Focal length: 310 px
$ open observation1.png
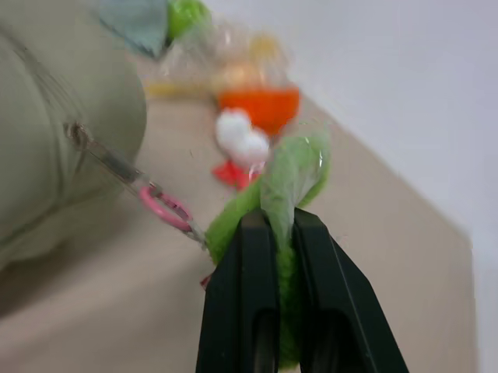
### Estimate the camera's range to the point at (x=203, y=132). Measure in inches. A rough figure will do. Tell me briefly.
Roughly 15 inches from the viewpoint.

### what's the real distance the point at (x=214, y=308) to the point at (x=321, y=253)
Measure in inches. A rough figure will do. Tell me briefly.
Just about 1 inch.

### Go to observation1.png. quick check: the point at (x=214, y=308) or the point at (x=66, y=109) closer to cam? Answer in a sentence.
Pretty sure it's the point at (x=214, y=308).

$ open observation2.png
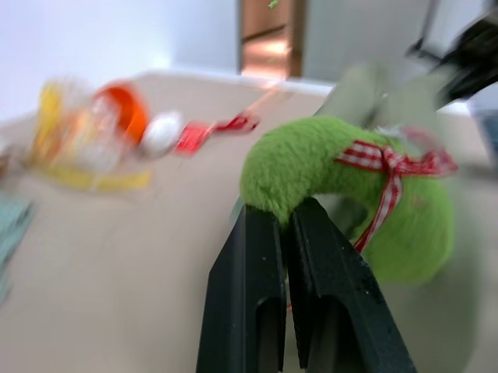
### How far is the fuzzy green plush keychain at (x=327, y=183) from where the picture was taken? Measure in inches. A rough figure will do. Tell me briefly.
About 3 inches.

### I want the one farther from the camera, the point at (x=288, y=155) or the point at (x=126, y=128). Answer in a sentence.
The point at (x=126, y=128) is further away.

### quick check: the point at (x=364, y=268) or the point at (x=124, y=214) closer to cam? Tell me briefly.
The point at (x=364, y=268), I think.

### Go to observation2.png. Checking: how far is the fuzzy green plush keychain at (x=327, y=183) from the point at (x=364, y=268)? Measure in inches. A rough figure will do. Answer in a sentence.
I'd say 1 inch.

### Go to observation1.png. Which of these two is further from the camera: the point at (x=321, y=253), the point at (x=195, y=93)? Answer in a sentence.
The point at (x=195, y=93) is further away.

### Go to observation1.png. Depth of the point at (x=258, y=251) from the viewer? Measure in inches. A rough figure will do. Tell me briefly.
Depth: 3 inches.

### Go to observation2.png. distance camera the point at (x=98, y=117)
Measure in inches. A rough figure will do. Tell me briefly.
Roughly 15 inches from the viewpoint.

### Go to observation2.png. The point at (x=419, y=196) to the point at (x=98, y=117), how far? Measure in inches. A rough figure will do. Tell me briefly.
Close to 15 inches.

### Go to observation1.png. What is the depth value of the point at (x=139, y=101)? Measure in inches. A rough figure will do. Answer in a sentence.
That's 7 inches.

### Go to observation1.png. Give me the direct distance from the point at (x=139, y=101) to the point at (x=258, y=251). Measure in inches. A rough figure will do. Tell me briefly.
Roughly 5 inches.

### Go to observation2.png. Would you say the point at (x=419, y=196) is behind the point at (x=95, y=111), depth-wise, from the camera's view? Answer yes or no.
no

